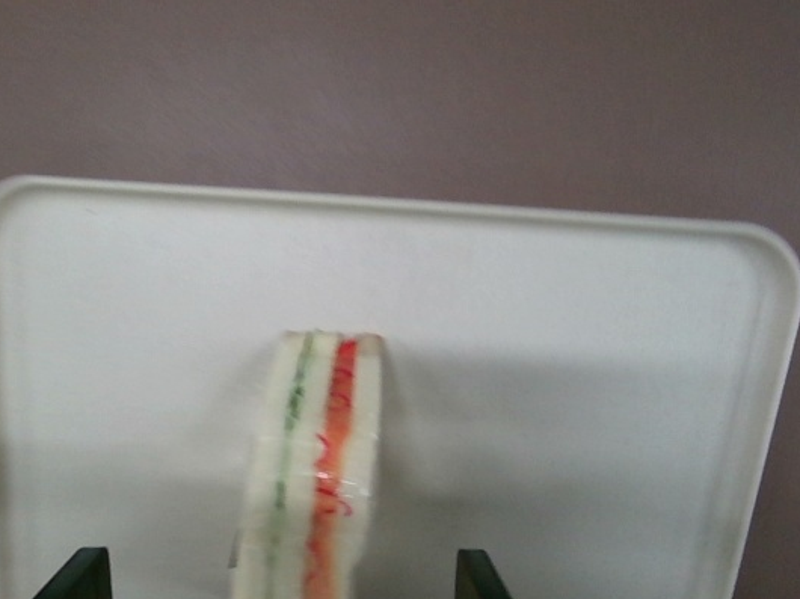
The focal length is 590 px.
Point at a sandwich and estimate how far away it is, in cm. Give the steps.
Location: (305, 498)
Opposite edges: (241, 518), (365, 535)
Size in pixels = √((365 - 241)² + (535 - 518)²) = 125 px
True size ≈ 4.9 cm
Depth = focal length · true size / size in pixels = 590 · 4.9 / 125 = 23.1 cm
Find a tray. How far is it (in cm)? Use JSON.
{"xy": [569, 393], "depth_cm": 27.9}
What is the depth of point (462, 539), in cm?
29.7
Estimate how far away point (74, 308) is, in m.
0.285
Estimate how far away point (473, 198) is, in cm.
26.4
